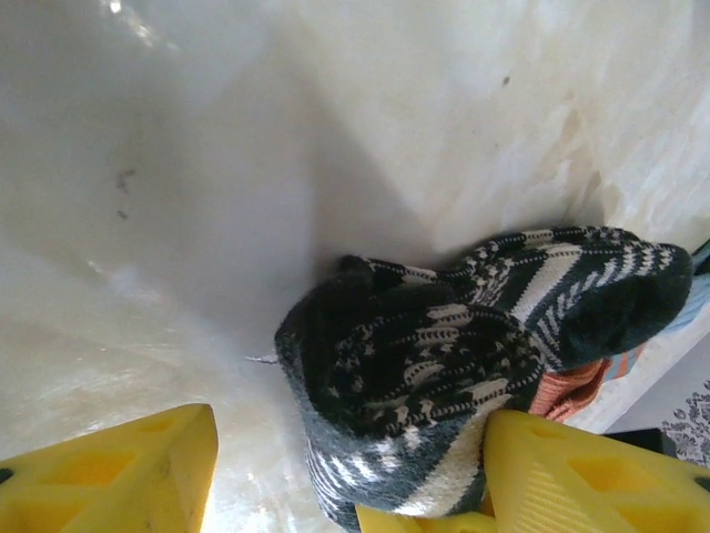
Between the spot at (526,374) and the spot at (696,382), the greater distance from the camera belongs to the spot at (696,382).
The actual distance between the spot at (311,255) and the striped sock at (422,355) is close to thirty-two millimetres.
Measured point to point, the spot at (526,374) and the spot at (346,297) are forty millimetres apart.
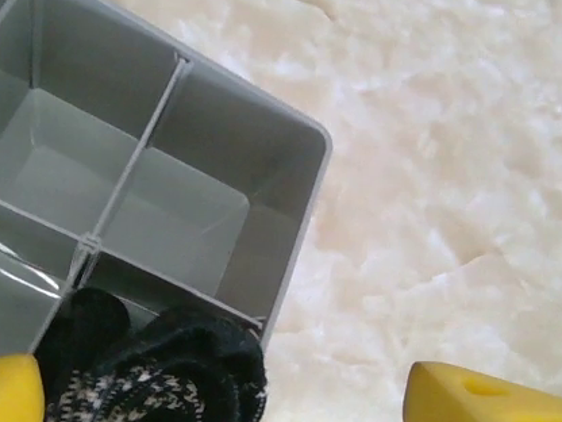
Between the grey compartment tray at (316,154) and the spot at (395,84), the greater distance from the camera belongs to the spot at (395,84).
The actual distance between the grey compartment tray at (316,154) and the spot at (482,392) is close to one hundred thirty millimetres.
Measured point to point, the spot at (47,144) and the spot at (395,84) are two hundred eight millimetres apart.
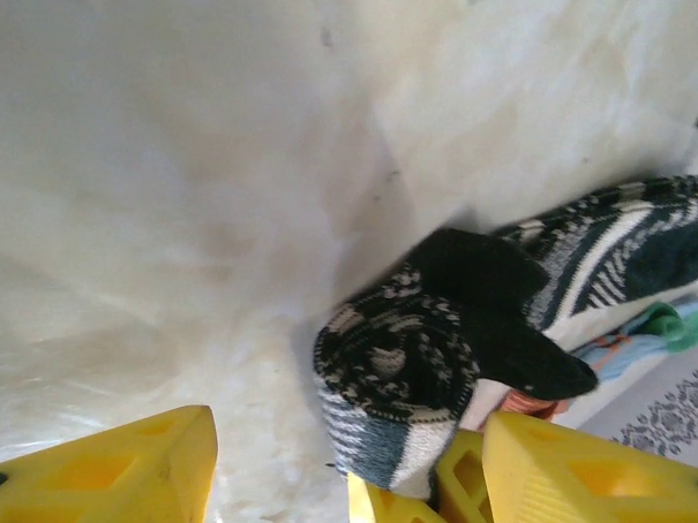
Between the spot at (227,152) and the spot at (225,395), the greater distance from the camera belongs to the spot at (225,395).
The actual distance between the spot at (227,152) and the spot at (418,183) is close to forty-nine millimetres.
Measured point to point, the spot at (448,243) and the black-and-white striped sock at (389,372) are thirty-nine millimetres apart.
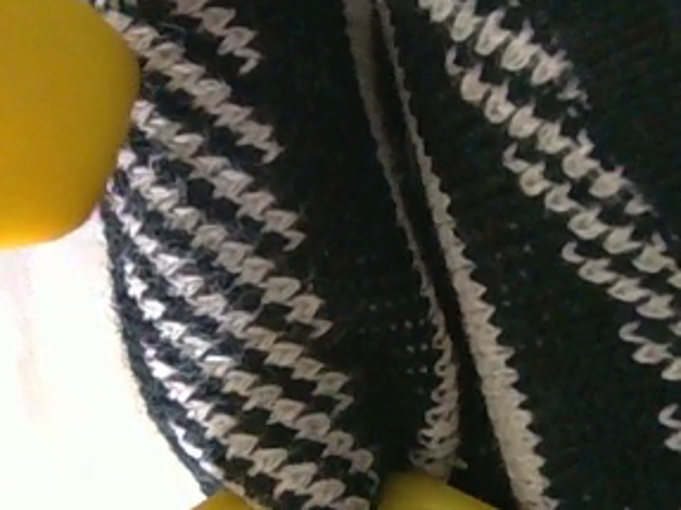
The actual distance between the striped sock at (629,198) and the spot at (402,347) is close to twenty-two millimetres.
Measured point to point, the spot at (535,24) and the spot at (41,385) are one hundred twenty-eight millimetres apart.
